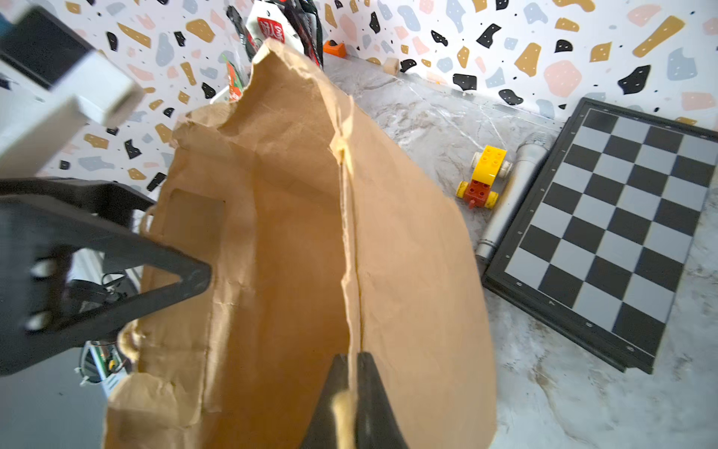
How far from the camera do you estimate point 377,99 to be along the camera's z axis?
0.595 m

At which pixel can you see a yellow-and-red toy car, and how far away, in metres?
(484, 177), 0.389 metres

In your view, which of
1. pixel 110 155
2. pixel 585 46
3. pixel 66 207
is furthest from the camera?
pixel 110 155

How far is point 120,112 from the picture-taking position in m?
0.147

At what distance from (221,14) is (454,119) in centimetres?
60.5

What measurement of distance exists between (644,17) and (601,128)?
0.430 feet

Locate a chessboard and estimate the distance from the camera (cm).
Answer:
(621, 233), 33.0 cm

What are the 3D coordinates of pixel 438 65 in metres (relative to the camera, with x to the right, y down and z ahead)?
(0.191, -0.332, 0.569)

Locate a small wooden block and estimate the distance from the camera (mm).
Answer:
[390, 64], 626 mm

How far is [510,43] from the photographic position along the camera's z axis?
17.76 inches

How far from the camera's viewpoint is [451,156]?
48.5 cm

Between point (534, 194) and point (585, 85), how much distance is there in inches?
8.63

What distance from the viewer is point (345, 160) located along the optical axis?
0.340ft

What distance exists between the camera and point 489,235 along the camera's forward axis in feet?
1.248

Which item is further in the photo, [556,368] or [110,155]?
[110,155]

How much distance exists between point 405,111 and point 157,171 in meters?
0.656

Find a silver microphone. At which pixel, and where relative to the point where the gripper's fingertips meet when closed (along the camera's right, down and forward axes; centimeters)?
(513,202), offset (24.6, -8.1, 29.3)

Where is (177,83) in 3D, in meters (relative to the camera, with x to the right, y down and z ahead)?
(-0.430, -0.317, 0.611)

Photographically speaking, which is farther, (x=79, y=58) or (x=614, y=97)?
(x=614, y=97)

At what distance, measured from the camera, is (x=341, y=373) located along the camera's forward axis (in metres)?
0.081

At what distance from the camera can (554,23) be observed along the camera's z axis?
0.394m
